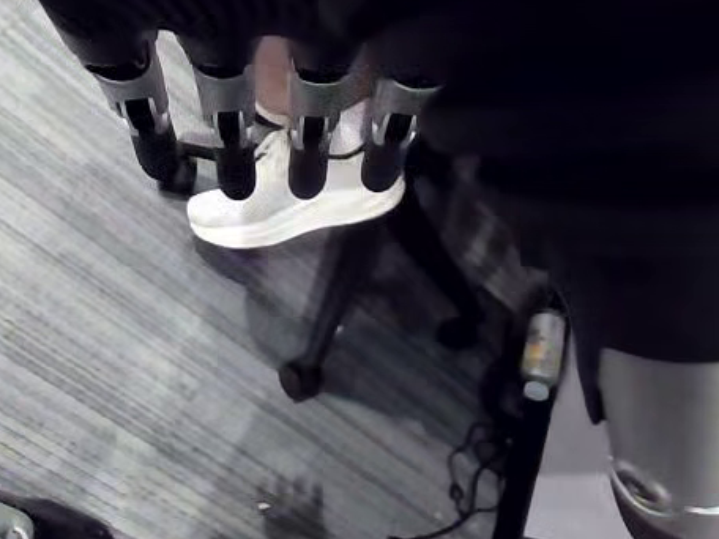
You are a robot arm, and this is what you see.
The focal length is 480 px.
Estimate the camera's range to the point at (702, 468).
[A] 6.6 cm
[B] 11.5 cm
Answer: [B] 11.5 cm
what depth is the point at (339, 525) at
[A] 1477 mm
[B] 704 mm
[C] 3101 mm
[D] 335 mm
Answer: [B] 704 mm
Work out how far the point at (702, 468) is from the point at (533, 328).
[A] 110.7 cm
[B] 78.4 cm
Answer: [B] 78.4 cm
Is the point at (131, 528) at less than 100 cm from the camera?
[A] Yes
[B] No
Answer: [A] Yes
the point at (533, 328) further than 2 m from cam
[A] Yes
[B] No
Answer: [B] No
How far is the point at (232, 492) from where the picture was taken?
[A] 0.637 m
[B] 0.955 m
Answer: [A] 0.637 m
